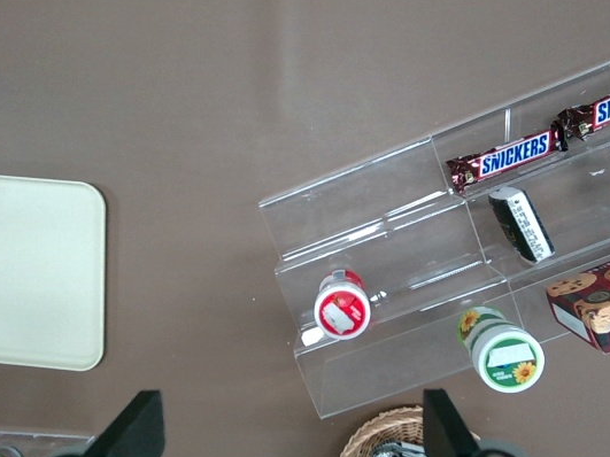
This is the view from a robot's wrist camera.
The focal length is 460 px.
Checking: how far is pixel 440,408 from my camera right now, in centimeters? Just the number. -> 12.3
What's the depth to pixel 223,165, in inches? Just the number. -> 22.5
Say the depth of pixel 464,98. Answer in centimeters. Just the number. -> 53.3
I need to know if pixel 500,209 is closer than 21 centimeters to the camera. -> No.
